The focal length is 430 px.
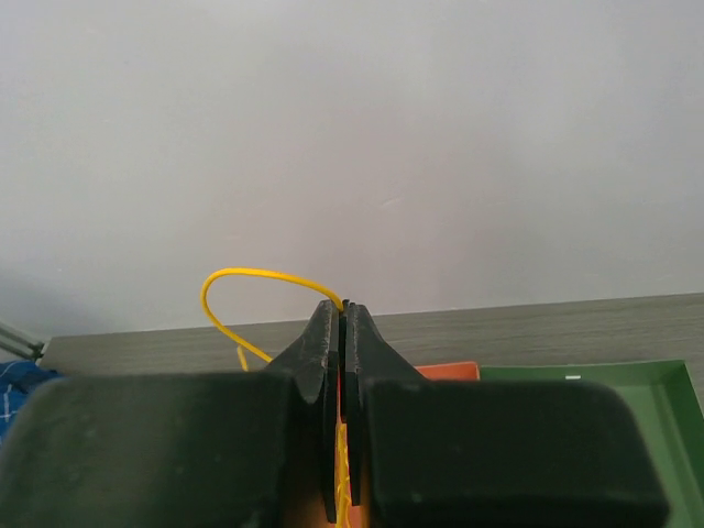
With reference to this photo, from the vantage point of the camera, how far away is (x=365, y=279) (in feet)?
1.64

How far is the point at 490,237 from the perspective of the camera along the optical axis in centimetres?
42.1

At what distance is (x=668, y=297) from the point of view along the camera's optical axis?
48.2 centimetres

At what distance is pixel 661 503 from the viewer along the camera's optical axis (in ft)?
0.10

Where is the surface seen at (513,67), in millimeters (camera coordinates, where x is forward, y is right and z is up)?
(276, 103, 127)

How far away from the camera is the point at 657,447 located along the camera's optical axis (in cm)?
40.6

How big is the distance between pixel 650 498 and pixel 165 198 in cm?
43.3

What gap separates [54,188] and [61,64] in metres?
0.15

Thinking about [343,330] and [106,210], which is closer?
[343,330]

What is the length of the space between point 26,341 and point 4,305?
115mm

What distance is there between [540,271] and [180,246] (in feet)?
1.28

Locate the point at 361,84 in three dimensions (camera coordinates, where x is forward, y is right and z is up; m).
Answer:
(0.294, 0.005, 0.123)

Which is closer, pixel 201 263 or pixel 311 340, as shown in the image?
pixel 311 340

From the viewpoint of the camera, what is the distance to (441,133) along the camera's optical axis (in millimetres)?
323

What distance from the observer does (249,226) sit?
43.2 cm

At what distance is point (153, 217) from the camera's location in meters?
0.43
